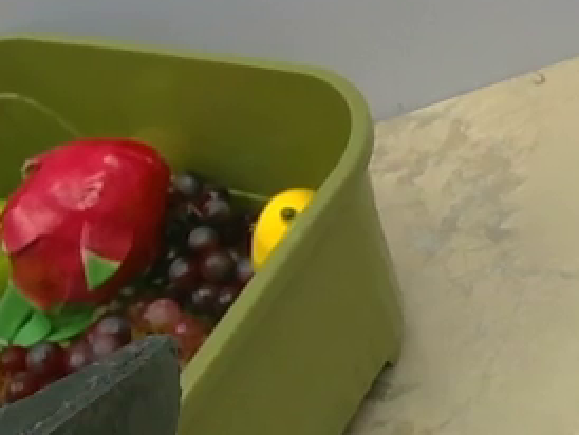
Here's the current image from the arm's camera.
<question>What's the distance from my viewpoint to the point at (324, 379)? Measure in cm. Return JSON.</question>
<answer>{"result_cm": 41.6}</answer>
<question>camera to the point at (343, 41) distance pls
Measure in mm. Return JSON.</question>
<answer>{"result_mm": 642}</answer>
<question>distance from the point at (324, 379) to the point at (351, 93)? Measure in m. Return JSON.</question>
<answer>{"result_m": 0.144}</answer>
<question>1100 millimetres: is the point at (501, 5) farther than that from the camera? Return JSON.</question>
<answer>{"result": false}</answer>
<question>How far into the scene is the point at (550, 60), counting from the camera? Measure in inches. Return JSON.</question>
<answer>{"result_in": 26.1}</answer>
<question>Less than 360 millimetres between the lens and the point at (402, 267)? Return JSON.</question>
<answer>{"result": false}</answer>
